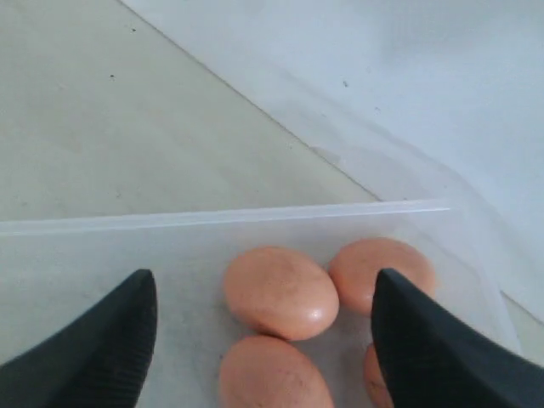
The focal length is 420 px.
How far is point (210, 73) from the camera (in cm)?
30.4
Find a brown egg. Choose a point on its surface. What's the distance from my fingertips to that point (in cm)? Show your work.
Where the fingertips would meet: pixel (268, 297), depth: about 12.0 cm
Brown egg: pixel (278, 291), depth: about 19.1 cm
Forward = object depth - fingertip depth = 19.1 - 12.0 = 7.1 cm
Right of the fingertips: about 0.4 cm
Down from the fingertips: about 1.6 cm
Distance = sqrt(forward^2 + right^2 + down^2) = sqrt(7.1^2 + 0.4^2 + 1.6^2) = 7.3 cm
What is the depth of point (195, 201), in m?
0.254
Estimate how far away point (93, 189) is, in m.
0.244
